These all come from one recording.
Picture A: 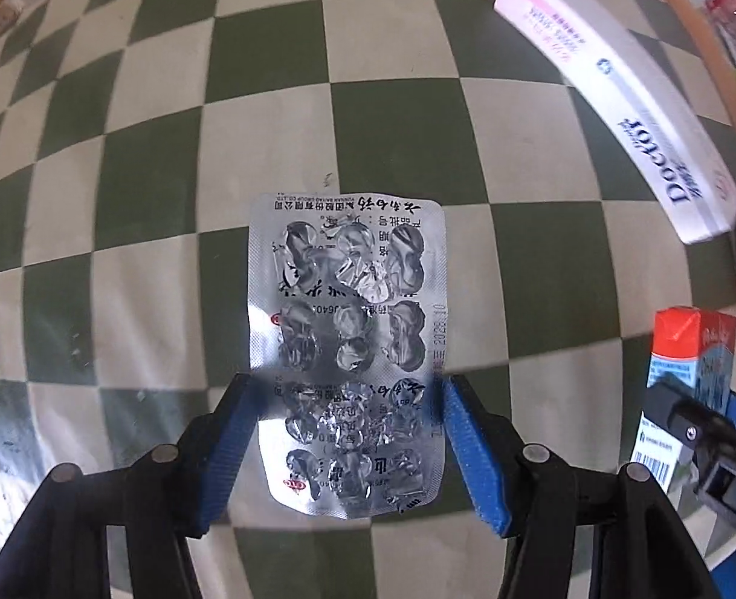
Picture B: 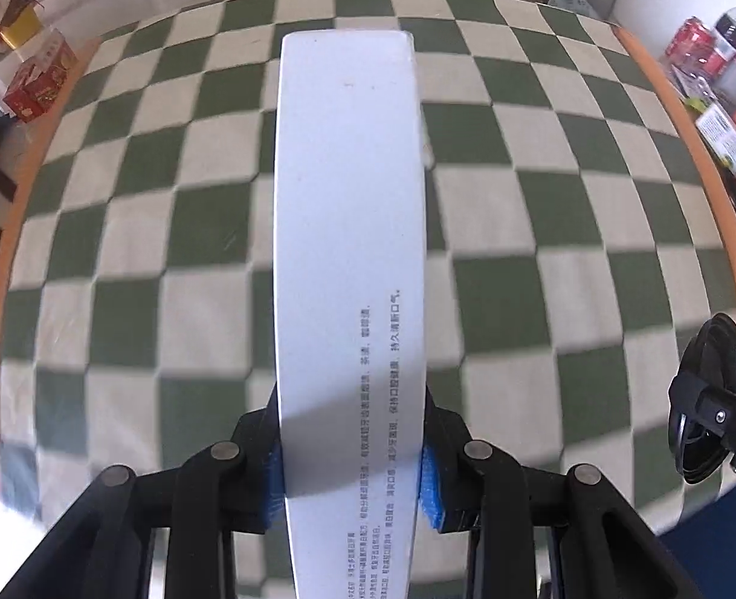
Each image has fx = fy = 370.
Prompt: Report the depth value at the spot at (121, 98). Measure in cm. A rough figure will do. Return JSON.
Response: {"value_cm": 33}

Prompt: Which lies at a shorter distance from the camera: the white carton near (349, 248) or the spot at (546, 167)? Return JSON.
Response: {"value": "white carton near (349, 248)"}

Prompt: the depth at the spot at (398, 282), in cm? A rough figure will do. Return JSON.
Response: {"value_cm": 9}

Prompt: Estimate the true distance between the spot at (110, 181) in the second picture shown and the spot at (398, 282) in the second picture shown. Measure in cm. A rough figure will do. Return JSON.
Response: {"value_cm": 37}

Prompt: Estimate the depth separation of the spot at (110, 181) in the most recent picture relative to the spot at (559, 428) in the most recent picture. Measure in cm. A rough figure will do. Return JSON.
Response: {"value_cm": 5}

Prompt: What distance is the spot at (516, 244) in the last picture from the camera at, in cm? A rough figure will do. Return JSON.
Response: {"value_cm": 29}

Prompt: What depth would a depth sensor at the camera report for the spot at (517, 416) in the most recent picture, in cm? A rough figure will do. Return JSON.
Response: {"value_cm": 26}

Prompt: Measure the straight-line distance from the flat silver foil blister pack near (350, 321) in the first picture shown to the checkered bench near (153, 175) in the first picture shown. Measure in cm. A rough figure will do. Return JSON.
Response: {"value_cm": 17}

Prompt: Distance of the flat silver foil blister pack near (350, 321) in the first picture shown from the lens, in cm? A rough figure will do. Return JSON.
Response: {"value_cm": 12}

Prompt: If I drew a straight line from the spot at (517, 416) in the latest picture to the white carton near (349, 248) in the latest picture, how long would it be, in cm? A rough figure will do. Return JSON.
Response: {"value_cm": 23}

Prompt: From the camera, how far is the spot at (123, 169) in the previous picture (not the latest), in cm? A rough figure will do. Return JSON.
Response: {"value_cm": 19}

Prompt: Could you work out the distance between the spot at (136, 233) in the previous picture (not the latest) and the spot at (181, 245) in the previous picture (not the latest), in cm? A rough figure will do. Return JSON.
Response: {"value_cm": 4}

